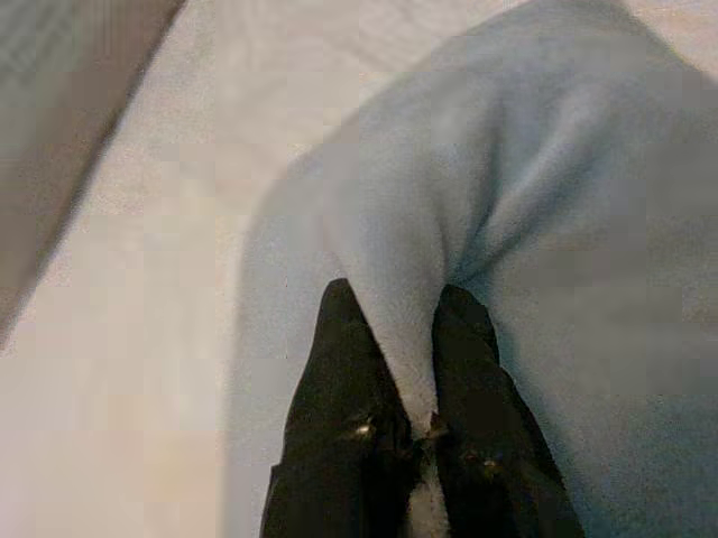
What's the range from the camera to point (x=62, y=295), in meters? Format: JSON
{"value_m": 0.504}
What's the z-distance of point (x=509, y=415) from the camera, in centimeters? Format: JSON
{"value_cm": 6.2}
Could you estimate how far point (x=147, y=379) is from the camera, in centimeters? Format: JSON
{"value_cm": 37.7}
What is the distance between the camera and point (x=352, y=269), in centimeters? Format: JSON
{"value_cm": 8.0}
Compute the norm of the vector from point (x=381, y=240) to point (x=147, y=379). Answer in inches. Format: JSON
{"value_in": 14.0}
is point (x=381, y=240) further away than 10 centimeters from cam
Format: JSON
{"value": false}
